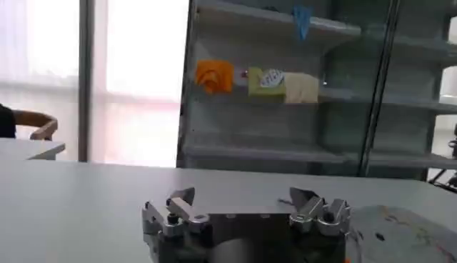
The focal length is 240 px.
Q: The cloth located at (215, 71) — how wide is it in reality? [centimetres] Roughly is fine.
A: 18 cm
